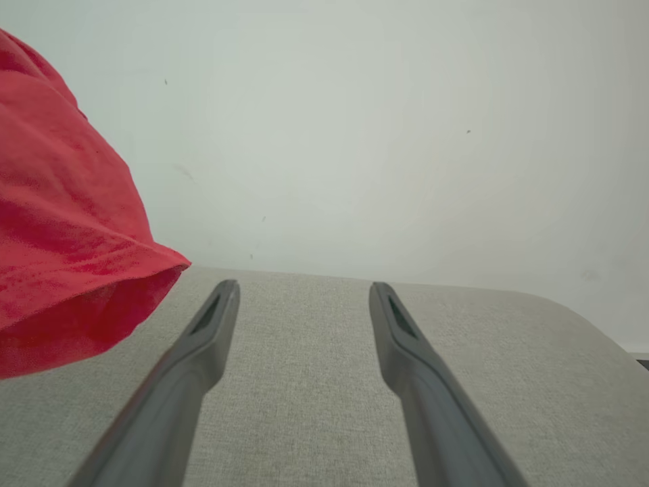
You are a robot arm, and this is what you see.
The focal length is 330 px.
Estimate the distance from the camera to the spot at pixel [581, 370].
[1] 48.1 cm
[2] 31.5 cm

2

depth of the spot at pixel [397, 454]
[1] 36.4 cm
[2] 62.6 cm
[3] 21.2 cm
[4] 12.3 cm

3

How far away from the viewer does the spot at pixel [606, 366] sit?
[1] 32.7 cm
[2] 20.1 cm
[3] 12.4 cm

1

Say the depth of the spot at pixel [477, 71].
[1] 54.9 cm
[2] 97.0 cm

1

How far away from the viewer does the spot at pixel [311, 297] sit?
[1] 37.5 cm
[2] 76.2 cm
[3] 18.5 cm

1

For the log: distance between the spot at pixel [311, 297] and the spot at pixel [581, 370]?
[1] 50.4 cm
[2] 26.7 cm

2

